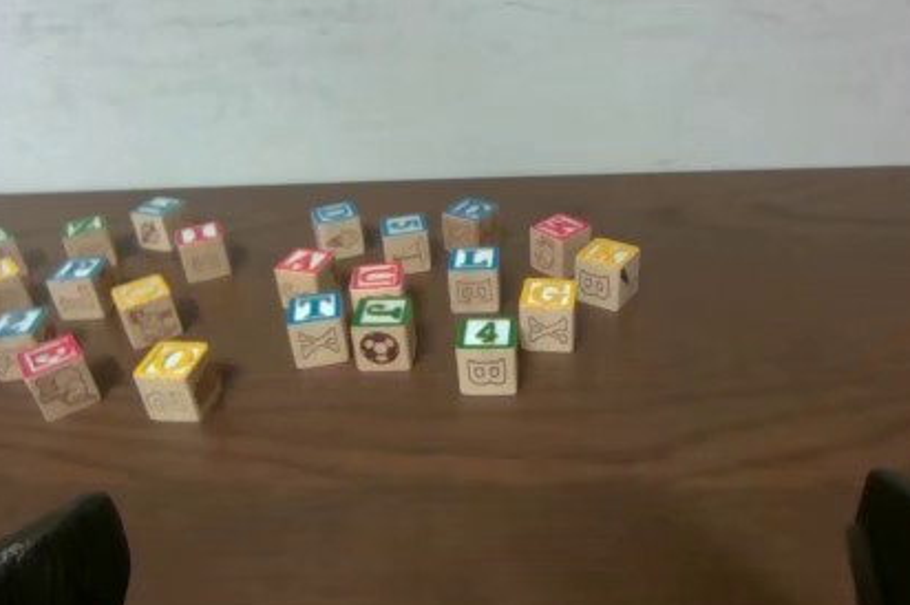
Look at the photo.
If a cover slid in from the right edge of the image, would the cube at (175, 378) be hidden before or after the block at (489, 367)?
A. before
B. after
B

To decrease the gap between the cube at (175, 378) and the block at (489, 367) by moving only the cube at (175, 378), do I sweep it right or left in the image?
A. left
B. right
B

